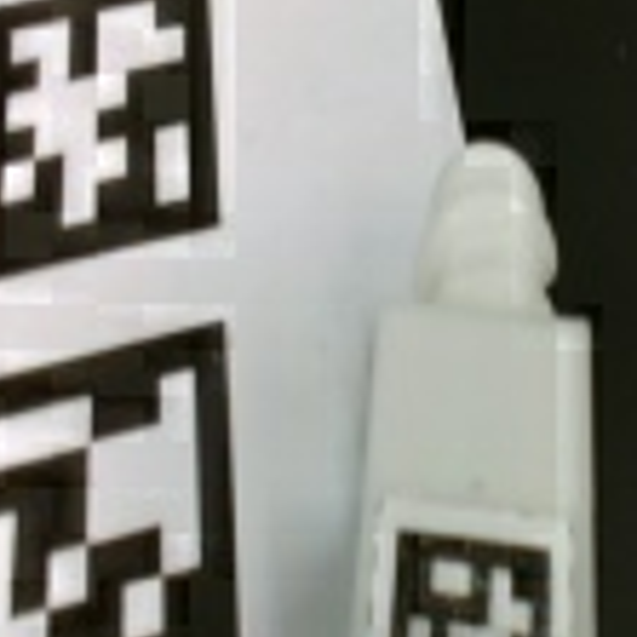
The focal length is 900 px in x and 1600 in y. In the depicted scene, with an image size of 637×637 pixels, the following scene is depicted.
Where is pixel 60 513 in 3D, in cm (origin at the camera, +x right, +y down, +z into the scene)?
(-4.3, 1.9, 15.8)

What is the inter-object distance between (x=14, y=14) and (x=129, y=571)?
0.09 m

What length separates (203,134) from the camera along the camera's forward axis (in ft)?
0.63

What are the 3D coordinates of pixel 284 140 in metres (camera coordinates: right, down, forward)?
(-0.007, -0.020, 0.188)

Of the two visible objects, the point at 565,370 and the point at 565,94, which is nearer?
the point at 565,370

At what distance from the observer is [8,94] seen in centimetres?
20.0

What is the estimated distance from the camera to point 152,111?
19.5cm

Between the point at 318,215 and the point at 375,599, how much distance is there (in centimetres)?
7.5

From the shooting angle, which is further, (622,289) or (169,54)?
(169,54)

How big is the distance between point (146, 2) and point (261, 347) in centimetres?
6.5

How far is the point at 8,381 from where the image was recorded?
0.558 ft

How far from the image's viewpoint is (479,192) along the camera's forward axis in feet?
0.46

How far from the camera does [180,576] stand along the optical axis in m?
0.15

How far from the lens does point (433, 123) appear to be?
0.19 m

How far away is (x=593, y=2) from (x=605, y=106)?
0.063 ft

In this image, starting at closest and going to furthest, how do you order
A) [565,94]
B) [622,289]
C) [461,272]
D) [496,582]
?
[496,582]
[461,272]
[622,289]
[565,94]

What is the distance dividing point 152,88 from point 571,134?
0.286 feet

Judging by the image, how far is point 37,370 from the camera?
17.1 cm

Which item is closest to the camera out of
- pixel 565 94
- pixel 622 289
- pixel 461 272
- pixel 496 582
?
pixel 496 582

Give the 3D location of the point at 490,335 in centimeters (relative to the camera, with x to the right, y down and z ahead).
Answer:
(2.4, 0.1, 12.5)

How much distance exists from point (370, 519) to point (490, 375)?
0.069ft

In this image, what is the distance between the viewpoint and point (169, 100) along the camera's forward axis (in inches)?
7.71

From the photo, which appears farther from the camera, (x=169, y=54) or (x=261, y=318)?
(x=169, y=54)
